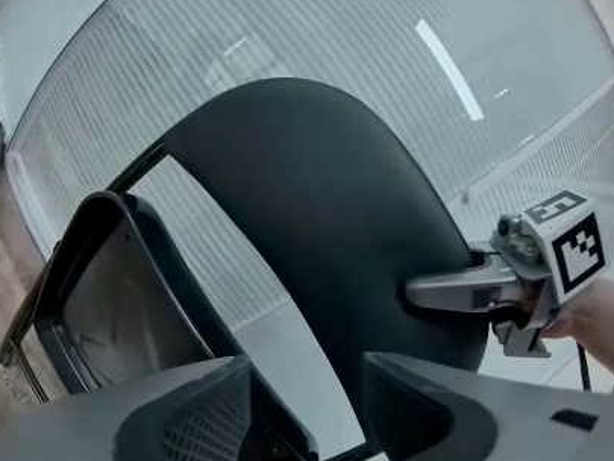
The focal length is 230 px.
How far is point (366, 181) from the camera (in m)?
0.210
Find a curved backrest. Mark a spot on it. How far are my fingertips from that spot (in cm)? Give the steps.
Where the fingertips would meet: at (325, 353), depth ~ 11.0 cm
Curved backrest: at (314, 178), depth ~ 21.4 cm
Ahead = object depth - fingertip depth = 21.4 - 11.0 = 10.4 cm
Right of the fingertips ~ -0.4 cm
Down from the fingertips ~ -12.0 cm
Distance = sqrt(ahead**2 + right**2 + down**2) = sqrt(10.4**2 + (-0.4)**2 + (-12.0)**2) = 15.9 cm
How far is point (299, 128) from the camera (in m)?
0.211
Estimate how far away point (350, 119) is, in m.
0.208
